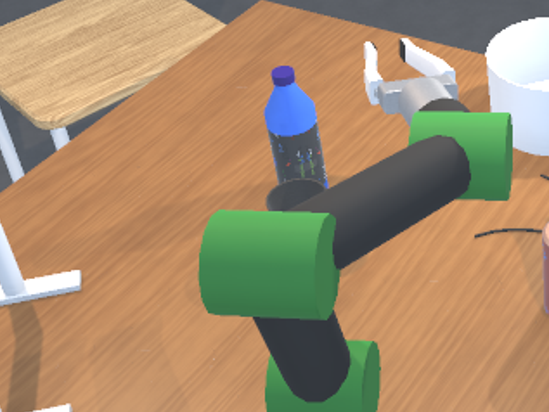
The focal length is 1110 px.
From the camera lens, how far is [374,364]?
1.122 meters

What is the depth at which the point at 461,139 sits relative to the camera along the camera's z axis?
105.9 cm

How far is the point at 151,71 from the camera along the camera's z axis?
7.347 feet

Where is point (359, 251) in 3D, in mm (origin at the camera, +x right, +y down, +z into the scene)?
(73, 40, 969)

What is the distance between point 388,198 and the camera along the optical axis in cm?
98.6

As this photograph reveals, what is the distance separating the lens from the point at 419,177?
3.326 ft

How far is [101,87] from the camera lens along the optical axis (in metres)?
2.219

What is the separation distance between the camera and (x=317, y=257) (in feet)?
2.930

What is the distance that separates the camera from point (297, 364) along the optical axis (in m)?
1.017

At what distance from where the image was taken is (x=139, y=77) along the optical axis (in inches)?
87.77
